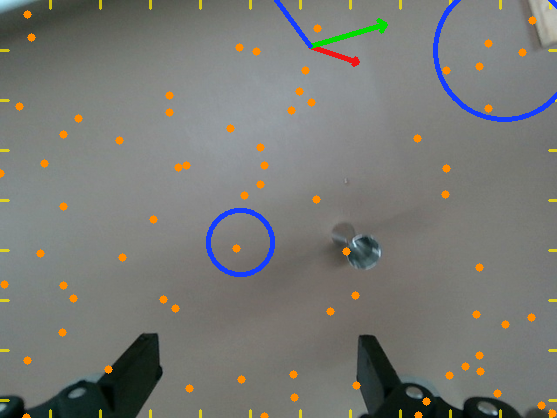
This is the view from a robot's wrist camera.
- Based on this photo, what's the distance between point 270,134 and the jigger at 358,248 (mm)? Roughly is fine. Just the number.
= 226
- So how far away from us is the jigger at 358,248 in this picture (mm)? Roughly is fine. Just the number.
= 473
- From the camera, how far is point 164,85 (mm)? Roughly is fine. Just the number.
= 516
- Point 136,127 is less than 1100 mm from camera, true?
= Yep.
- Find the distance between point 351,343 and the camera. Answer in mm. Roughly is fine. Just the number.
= 604
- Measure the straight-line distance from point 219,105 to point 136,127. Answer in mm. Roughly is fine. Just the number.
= 134
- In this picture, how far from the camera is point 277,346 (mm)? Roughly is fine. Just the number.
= 593
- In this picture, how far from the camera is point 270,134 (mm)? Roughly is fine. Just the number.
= 539
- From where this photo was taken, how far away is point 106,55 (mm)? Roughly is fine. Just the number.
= 504
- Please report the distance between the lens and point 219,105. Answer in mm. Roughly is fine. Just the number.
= 527
